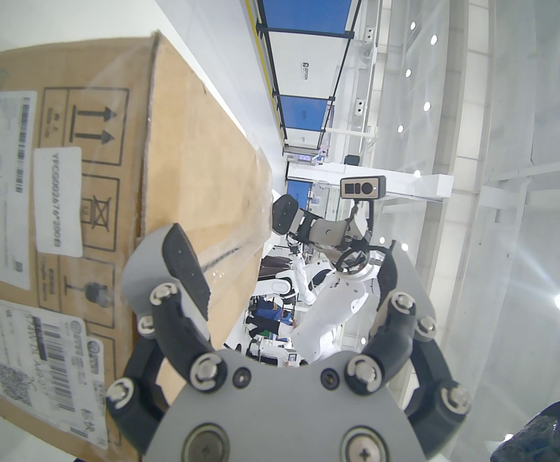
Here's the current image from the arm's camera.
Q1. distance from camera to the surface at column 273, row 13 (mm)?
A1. 2164mm

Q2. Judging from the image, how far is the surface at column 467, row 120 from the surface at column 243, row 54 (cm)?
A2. 476.9cm

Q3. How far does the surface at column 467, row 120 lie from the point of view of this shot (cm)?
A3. 416.2cm

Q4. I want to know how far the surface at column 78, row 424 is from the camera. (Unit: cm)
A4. 10.3cm

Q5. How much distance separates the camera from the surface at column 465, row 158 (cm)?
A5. 429.7cm

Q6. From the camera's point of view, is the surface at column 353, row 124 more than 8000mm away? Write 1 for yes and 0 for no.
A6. 0

